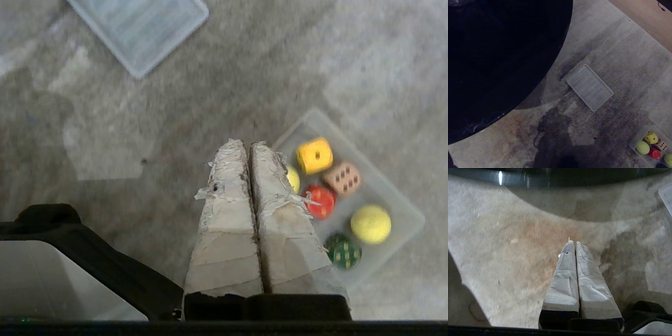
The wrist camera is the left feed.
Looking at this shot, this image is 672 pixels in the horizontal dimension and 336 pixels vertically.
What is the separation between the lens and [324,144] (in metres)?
0.504

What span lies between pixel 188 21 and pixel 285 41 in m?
0.182

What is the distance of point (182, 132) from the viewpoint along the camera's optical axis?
56.3cm

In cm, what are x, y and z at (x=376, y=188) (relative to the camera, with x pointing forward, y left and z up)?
(51.1, -25.9, -3.5)

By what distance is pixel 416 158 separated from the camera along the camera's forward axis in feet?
1.809

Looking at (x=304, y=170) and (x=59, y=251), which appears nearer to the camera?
(x=59, y=251)

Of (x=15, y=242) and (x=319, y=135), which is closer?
(x=15, y=242)

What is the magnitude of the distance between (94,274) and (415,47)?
2.074 feet

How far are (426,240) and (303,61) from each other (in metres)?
0.406

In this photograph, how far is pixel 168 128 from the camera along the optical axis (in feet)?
1.850

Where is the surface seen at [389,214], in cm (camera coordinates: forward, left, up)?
(53.2, -29.4, -8.3)

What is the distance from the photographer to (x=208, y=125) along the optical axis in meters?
0.561

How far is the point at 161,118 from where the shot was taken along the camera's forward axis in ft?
1.848

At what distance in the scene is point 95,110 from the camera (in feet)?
1.861

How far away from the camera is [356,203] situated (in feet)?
1.800

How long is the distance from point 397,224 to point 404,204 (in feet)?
0.153

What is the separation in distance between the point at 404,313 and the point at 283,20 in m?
0.597

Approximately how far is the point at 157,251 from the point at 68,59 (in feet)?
1.327

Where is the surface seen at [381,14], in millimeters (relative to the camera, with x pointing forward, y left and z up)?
(539, -285, 278)

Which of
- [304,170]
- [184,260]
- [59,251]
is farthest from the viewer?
[184,260]

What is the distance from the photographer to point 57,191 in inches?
22.81

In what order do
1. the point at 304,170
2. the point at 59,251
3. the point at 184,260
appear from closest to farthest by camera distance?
the point at 59,251 < the point at 304,170 < the point at 184,260

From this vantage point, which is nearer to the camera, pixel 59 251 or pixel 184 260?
pixel 59 251
